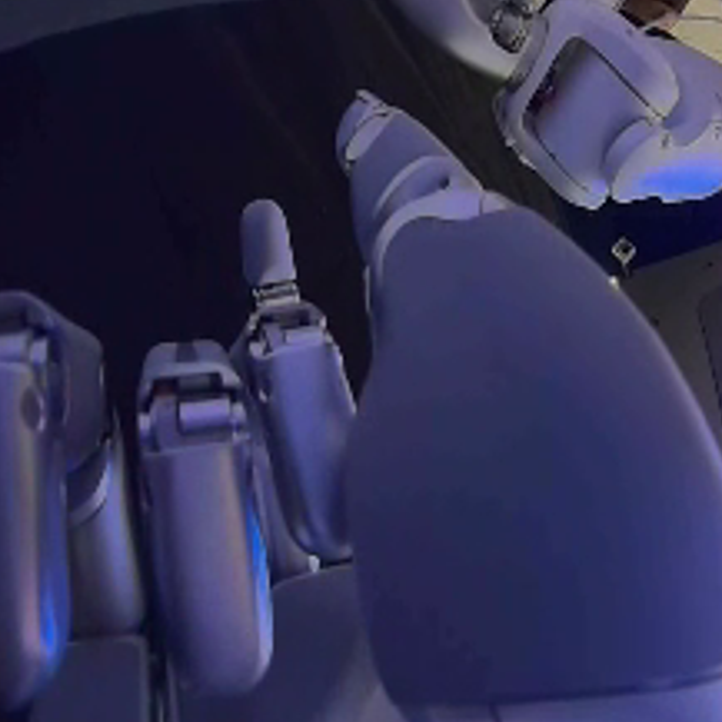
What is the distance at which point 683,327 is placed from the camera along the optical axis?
6.223ft

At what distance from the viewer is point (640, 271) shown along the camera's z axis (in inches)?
93.03

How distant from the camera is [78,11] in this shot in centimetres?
22.9

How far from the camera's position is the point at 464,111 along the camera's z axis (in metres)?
1.78

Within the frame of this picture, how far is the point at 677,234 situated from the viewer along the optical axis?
2216 millimetres

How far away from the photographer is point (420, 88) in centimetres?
149.1
